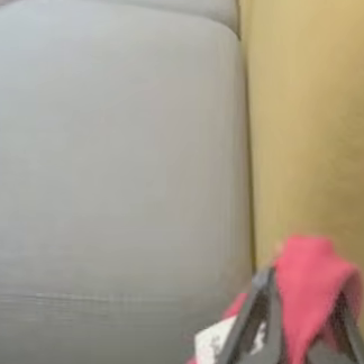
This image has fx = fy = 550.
the spot at pixel (191, 119) distance from viewpoint	32.6 inches.
the spot at pixel (254, 59) distance from viewpoint	39.8 inches.
the spot at pixel (311, 178) distance from viewpoint	16.5 inches.
the spot at pixel (49, 337) distance from viewpoint	19.9 inches.
the spot at pixel (95, 153) distance from viewpoint	26.9 inches.
